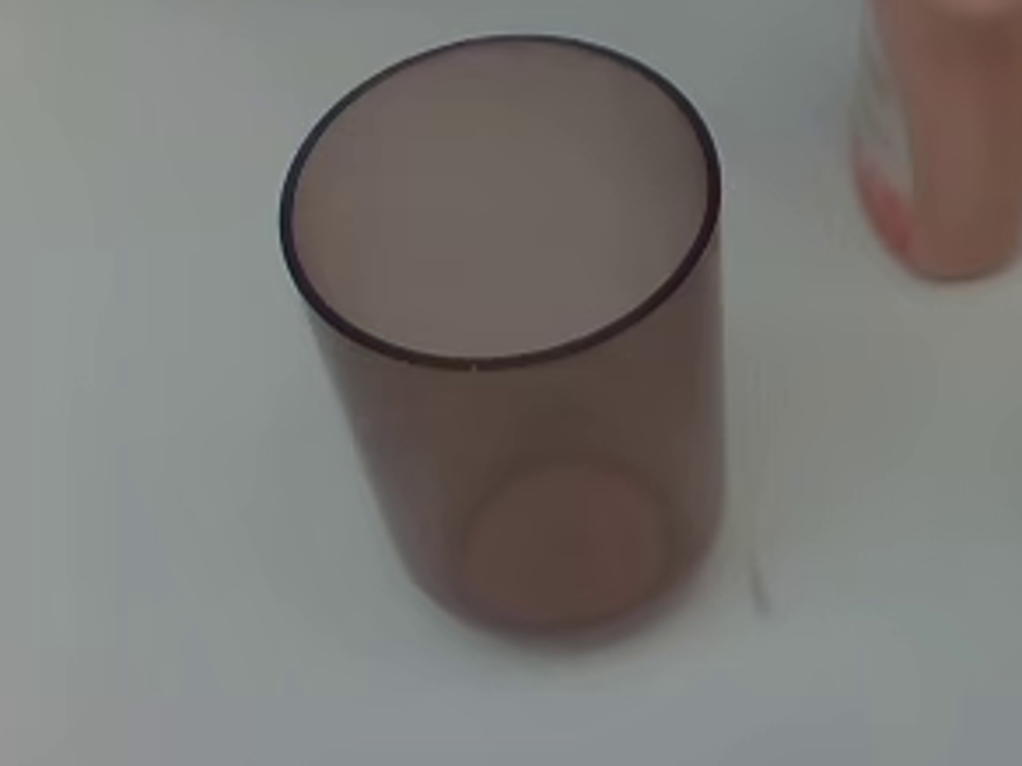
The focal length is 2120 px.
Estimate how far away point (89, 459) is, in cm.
44.1
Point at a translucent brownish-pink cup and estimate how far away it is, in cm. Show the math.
Pixel: (502, 204)
Edges: (497, 39), (507, 627)
Size in the image = sqrt((507 - 497)**2 + (627 - 39)**2) = 588 px
Real size ~ 11.0 cm
Depth = focal length * real size / size in the image = 2120 * 11.0 / 588 = 39.7 cm
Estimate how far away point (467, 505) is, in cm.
36.3
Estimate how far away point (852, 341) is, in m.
0.450
